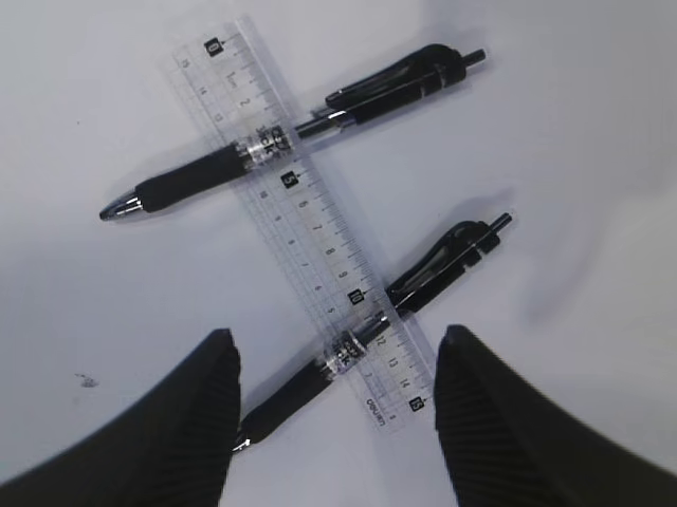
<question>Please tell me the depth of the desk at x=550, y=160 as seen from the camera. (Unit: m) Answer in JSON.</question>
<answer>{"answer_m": 0.199}</answer>
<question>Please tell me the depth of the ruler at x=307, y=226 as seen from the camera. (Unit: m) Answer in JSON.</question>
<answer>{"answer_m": 0.186}</answer>
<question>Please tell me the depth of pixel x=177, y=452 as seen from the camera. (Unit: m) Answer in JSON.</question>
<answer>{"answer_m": 0.076}</answer>
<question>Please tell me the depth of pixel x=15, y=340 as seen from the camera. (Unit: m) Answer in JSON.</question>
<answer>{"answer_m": 0.197}</answer>
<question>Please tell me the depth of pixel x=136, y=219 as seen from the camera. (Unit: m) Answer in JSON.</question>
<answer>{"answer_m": 0.191}</answer>
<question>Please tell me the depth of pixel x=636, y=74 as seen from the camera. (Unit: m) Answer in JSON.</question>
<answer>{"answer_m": 0.196}</answer>
